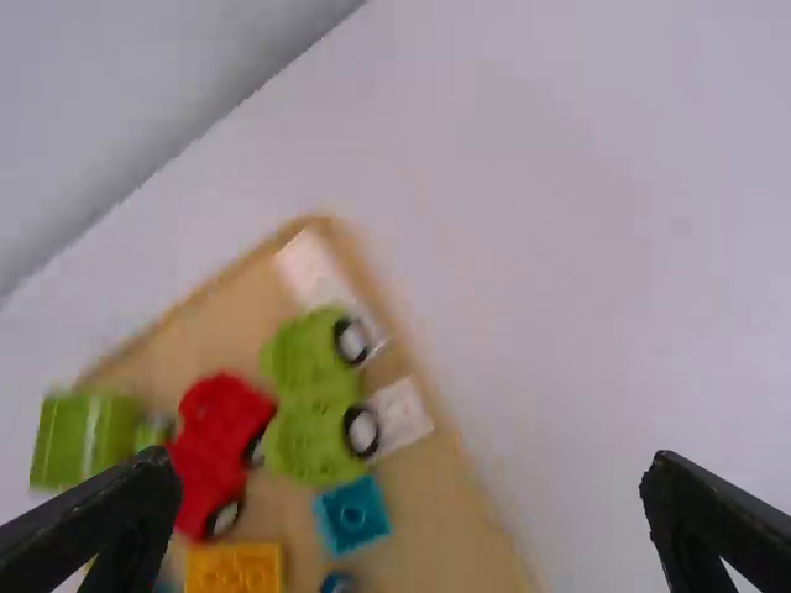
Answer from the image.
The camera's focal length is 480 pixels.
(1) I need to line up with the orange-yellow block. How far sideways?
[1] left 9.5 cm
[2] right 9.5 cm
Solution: 1
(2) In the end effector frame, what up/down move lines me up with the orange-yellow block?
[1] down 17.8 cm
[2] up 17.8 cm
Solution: 1
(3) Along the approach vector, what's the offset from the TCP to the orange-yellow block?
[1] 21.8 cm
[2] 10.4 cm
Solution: 2
